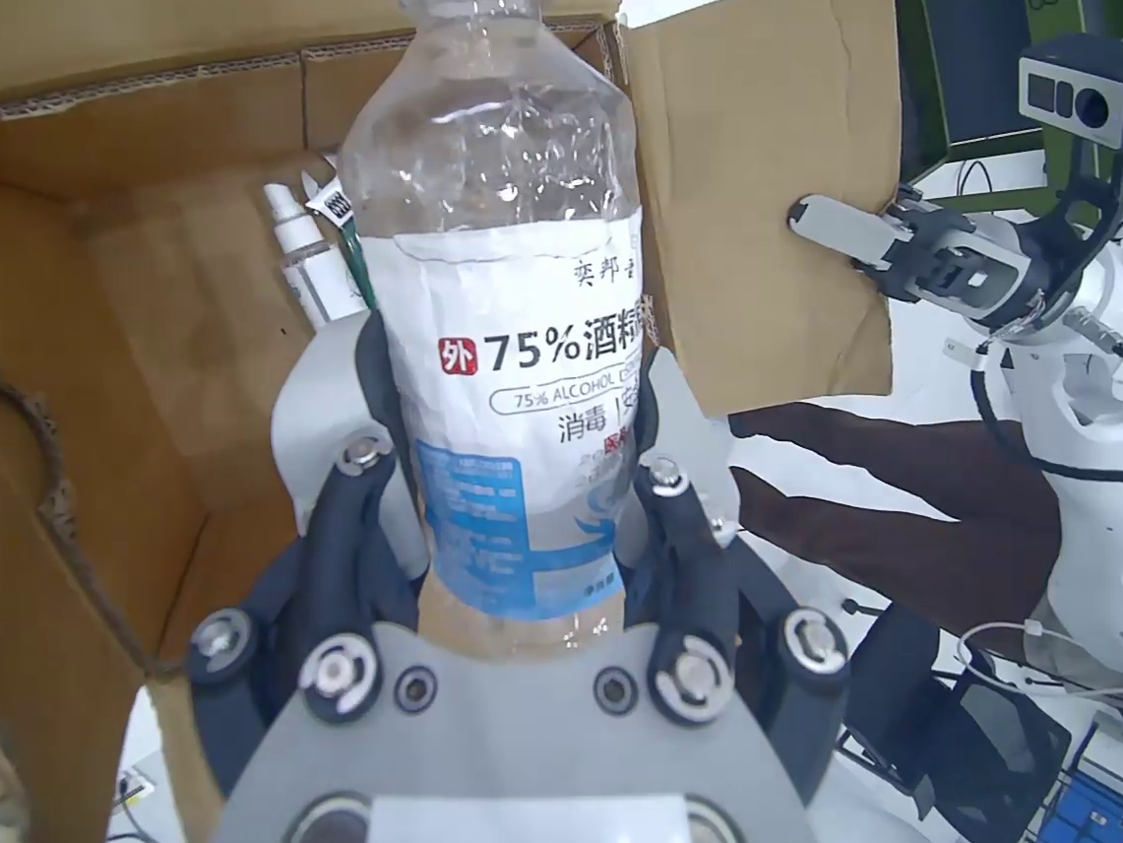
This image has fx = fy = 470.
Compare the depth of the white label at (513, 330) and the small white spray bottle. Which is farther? the small white spray bottle
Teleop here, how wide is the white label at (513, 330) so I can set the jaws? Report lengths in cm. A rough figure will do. 5 cm
